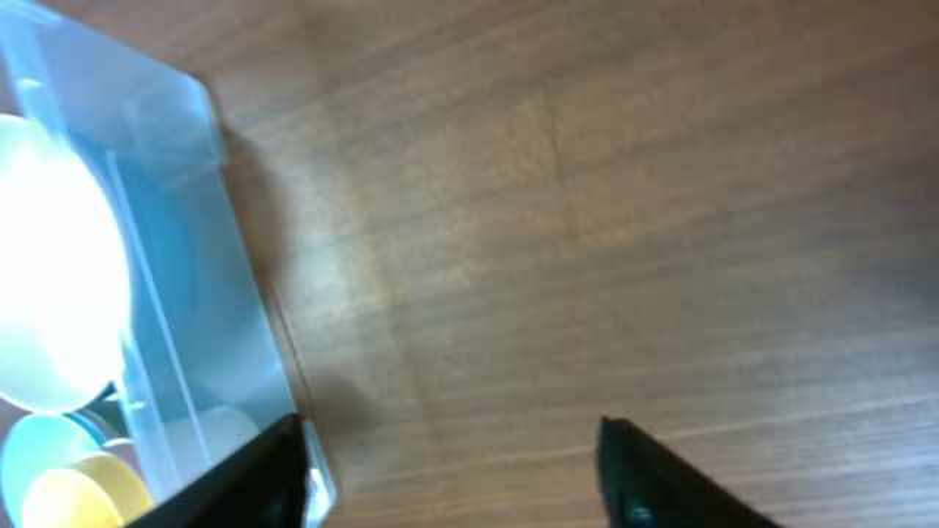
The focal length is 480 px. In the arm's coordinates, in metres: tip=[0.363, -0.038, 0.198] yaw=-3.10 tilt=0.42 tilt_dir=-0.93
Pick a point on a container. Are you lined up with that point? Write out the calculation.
Container: pixel (119, 112)
Where the gripper would land: (549, 290)
Offset right in the image ≈ -0.242 m
Offset up in the image ≈ 0.106 m
Image right, in the arm's axes = (cos(yaw), sin(yaw)) = (cos(-3.10), sin(-3.10)) = (-0.999, -0.042)
Image up, in the arm's axes = (-sin(yaw), cos(yaw)) = (0.042, -0.999)
Move = offset right × image right + offset up × image up = -0.242 × (-0.999, -0.042) + 0.106 × (0.042, -0.999) = (0.246, -0.096) m
Target = tip + move = (0.363, -0.038) + (0.246, -0.096) = (0.609, -0.134) m
Length of the move = √(0.246² + (-0.096)²) = 0.264 m
Lined up (within 0.02 m)? 0.264 ≥ 0.02, so no
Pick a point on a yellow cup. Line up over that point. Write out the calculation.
Yellow cup: pixel (85, 496)
Where the gripper would land: (549, 290)
Offset right in the image ≈ -0.228 m
Offset up in the image ≈ -0.101 m
Image right, in the arm's axes = (cos(yaw), sin(yaw)) = (cos(-3.10), sin(-3.10)) = (-0.999, -0.042)
Image up, in the arm's axes = (-sin(yaw), cos(yaw)) = (0.042, -0.999)
Move = offset right × image right + offset up × image up = -0.228 × (-0.999, -0.042) + (-0.101) × (0.042, -0.999) = (0.224, 0.110) m
Target = tip + move = (0.363, -0.038) + (0.224, 0.110) = (0.587, 0.072) m
Length of the move = √(0.224² + 0.110²) = 0.250 m
Lined up before the move (within 0.02 m)? 0.250 ≥ 0.02, so no
